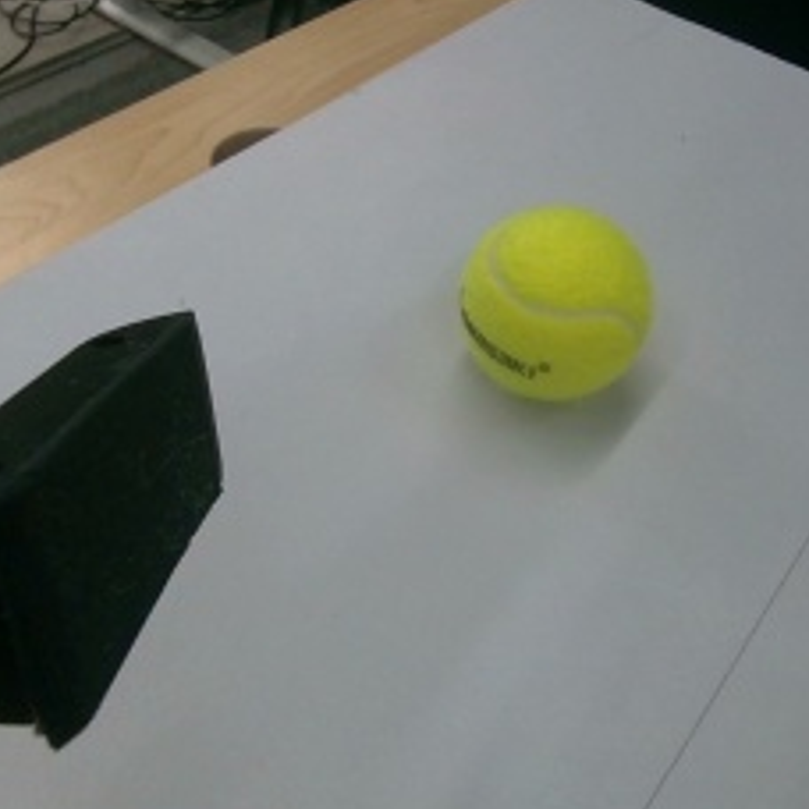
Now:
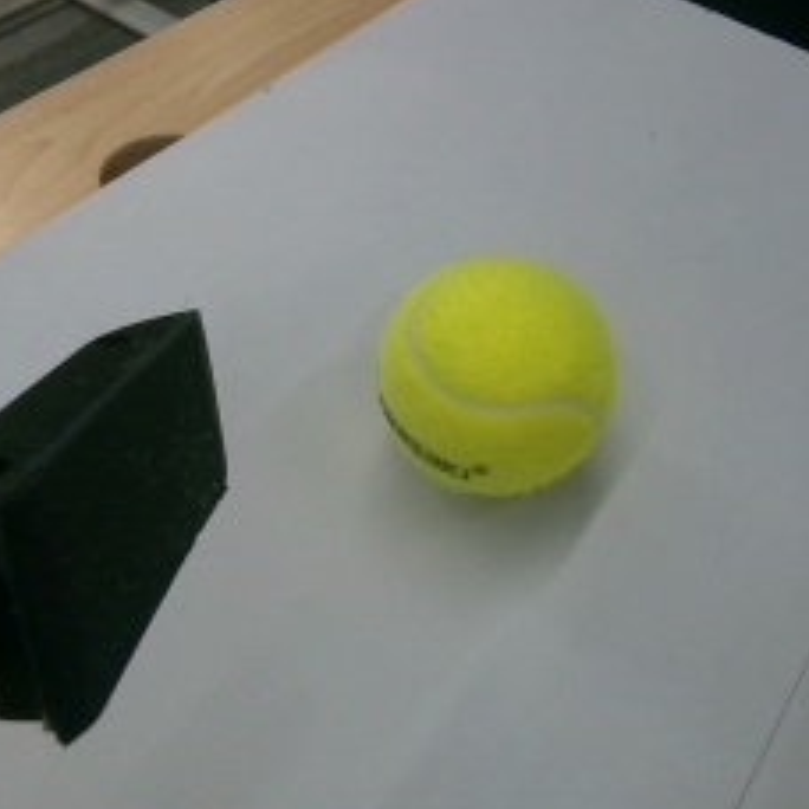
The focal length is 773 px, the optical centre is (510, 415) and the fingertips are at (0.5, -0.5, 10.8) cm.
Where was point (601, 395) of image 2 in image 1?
[642, 314]
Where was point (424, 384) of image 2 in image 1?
[501, 295]
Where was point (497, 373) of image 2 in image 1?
[562, 285]
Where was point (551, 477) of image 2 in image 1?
[599, 384]
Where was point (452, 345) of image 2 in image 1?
[526, 264]
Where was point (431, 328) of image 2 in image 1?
[509, 251]
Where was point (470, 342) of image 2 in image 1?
[540, 261]
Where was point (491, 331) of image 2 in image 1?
[558, 254]
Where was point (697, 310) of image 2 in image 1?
[720, 275]
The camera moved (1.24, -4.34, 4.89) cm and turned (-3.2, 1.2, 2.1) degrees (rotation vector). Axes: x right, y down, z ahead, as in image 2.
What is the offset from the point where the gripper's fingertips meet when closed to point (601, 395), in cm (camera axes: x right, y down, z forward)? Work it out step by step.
Same point in image 1: (642, 314)
Lens distortion: small
With the camera's turn undone = (642, 314) rotated by (3.2, -1.2, -2.1) degrees = (622, 266)
Shift in y = 266 − 395 = -129 px
Pixels from centre = 266 − 415 = -149 px
Depth = (focal length × move down − pixels from centre × move ahead) / shift = (773 × (-4.34) − (-149) × 4.89) / (-129) = (-3354.82 − (-728.61)) / (-129) = -2626.21 / (-129) = 20.4 cm
Right of the camera = (x − centre x) × depth / focal length = (601 − 510) × 20.4 / 773 = 2.4 cm
Down from the camera = (y − centre y) × depth / focal length = (395 − 415) × 20.4 / 773 = -0.5 cm
Offset = (right, down, depth) − fingertips = (2.4, -0.5, 20.4) − (0.5, -0.5, 10.8) = (1.9, 0.0, 9.6) cm
Between the fingers? no
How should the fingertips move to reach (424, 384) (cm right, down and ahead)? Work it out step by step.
Same point in image 1: (501, 295)
Lens distortion: small
With the camera's turn undone = (501, 295) rotated by (3.2, -1.2, -2.1) degrees = (479, 251)
Shift in y = 251 − 384 = -133 px
Pixels from centre = 251 − 415 = -164 px
Depth = (focal length × move down − pixels from centre × move ahead) / shift = (773 × (-4.34) − (-164) × 4.89) / (-133) = (-3354.82 − (-801.96)) / (-133) = -2552.86 / (-133) = 19.2 cm
Right of the camera = (x − centre x) × depth / focal length = (424 − 510) × 19.2 / 773 = -2.1 cm
Down from the camera = (y − centre y) × depth / focal length = (384 − 415) × 19.2 / 773 = -0.8 cm
Offset = (right, down, depth) − fingertips = (-2.1, -0.8, 19.2) − (0.5, -0.5, 10.8) = (-2.6, -0.3, 8.4) cm
Between the fingers? no
